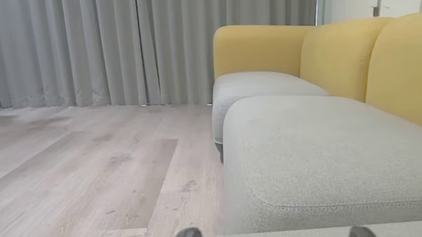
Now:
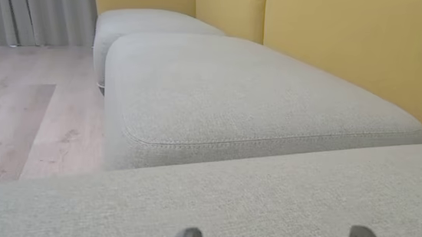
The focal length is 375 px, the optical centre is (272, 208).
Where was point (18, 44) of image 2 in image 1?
[148, 103]
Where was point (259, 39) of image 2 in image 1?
[362, 97]
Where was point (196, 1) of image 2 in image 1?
[301, 62]
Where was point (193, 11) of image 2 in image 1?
[298, 72]
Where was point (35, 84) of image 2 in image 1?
[161, 139]
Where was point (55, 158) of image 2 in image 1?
[177, 205]
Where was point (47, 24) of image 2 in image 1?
[171, 85]
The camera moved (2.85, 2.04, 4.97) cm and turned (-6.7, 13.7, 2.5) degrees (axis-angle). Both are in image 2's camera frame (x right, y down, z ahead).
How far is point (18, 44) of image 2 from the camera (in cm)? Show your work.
In image 1: (148, 103)
Lens distortion: too large to triangulate
Depth by eye ~ 285.8 cm
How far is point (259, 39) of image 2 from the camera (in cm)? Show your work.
In image 1: (362, 97)
Lens distortion: small
With the camera's turn undone = (362, 97) rotated by (6.7, -13.7, -2.5) degrees = (266, 49)
Disparity in y = 49 - 39 = 10 px
Pixels from centre = 49 - 208 = -159 px
Depth = (focal length * move down - pixels from centre * move ahead) / disparity = (375 * 2.04 - (-159) * 4.97) / 10 = (765 - (-790.23)) / 10 = 1555.23 / 10 = 155.5 cm
